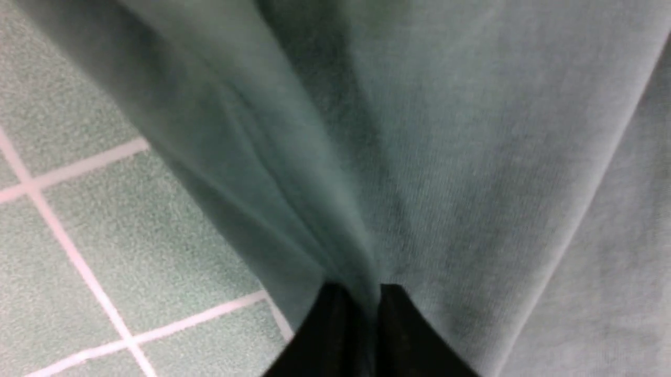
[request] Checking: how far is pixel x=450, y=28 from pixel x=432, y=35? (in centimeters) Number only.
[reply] 0.4
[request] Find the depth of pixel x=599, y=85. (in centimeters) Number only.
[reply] 11.3
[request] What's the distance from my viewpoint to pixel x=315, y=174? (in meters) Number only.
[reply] 0.112
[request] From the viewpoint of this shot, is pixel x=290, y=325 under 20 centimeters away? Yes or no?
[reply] yes
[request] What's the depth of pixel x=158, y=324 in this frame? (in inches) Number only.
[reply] 5.2
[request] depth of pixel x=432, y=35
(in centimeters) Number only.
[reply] 10.7
